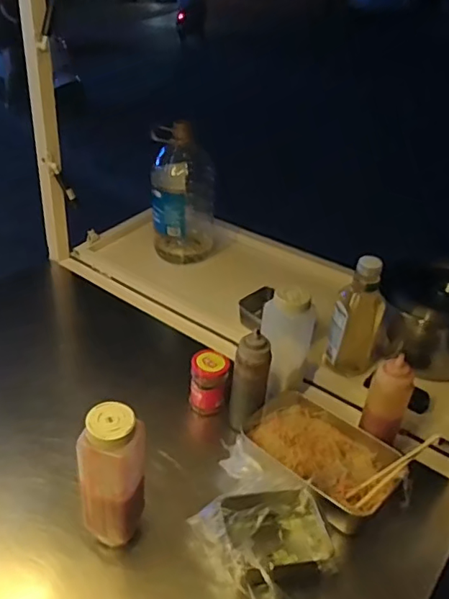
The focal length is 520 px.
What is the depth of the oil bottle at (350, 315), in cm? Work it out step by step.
Endpoints: (371, 255), (345, 376)
True size ≈ 22.8 cm
Apparent size = √((371 - 345)² + (376 - 255)²) = 124 px
Depth = focal length × true size / apparent size = 520 × 22.8 / 124 = 95.6 cm
